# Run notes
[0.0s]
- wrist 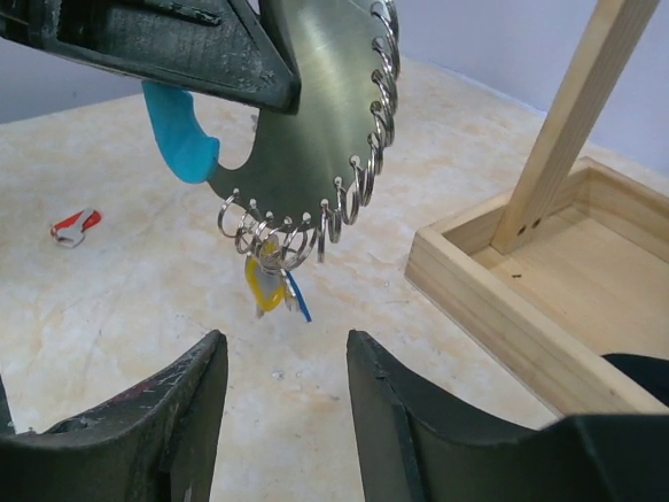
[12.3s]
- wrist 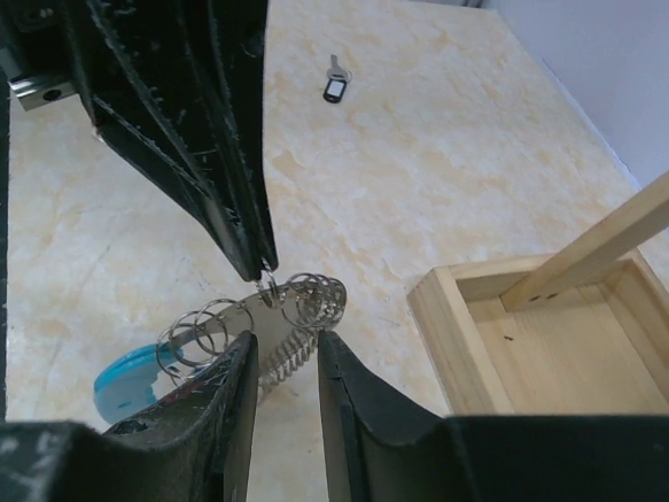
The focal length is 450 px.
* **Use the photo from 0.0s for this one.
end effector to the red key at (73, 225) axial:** 23.2 centimetres
